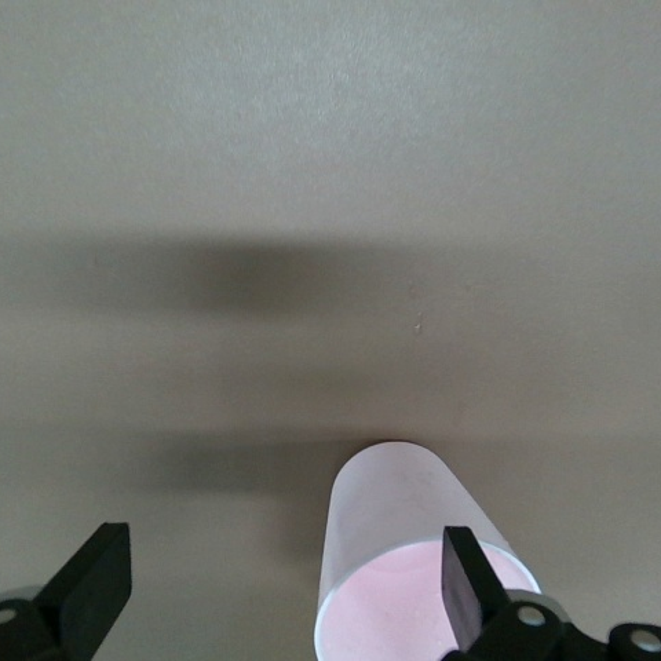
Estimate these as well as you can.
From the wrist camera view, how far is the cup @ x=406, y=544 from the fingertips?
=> 0.036 meters
